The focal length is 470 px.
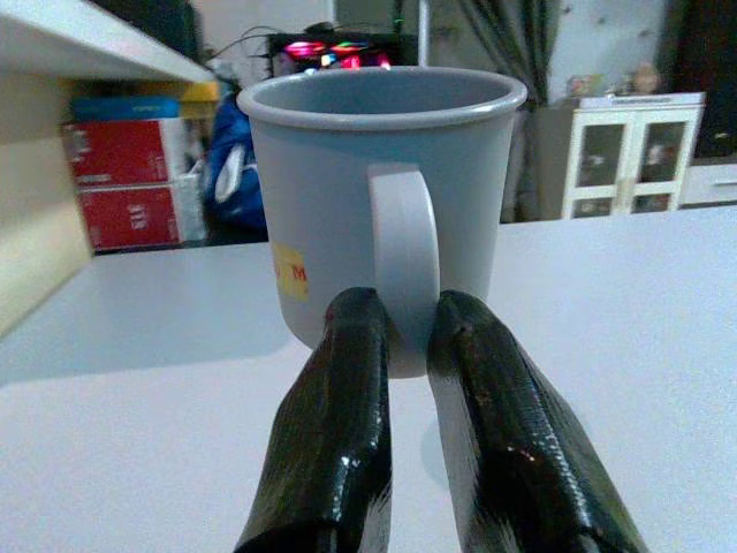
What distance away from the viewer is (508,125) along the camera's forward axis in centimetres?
12.7

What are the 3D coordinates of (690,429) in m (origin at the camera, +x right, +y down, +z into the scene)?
(0.215, 0.104, 0.314)

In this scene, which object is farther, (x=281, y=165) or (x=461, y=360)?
(x=281, y=165)

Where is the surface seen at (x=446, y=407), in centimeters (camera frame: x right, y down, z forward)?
(1.3, 2.3, 8.0)

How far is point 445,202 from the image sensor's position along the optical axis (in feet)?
0.385

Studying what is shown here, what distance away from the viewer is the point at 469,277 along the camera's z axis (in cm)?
13.8

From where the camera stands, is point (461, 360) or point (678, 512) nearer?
point (461, 360)

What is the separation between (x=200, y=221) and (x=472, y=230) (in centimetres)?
77.4

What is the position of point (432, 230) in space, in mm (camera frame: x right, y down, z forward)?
(13, -9, 94)

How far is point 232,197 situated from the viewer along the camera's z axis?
83.4 cm

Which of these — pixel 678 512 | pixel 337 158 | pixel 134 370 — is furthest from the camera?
pixel 134 370

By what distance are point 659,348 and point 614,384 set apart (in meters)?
0.085

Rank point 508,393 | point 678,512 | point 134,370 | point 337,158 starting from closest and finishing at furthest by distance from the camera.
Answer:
1. point 508,393
2. point 337,158
3. point 678,512
4. point 134,370

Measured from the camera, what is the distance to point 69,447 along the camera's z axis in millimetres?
316

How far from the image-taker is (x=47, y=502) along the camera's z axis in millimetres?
273

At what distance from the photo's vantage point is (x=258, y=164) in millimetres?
136

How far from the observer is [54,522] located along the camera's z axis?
26.0 cm

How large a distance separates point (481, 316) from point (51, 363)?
0.462m

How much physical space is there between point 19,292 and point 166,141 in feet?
1.053

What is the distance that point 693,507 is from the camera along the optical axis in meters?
0.257

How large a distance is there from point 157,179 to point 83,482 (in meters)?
0.575

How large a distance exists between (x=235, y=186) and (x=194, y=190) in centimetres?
7.0

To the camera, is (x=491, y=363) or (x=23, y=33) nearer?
(x=491, y=363)
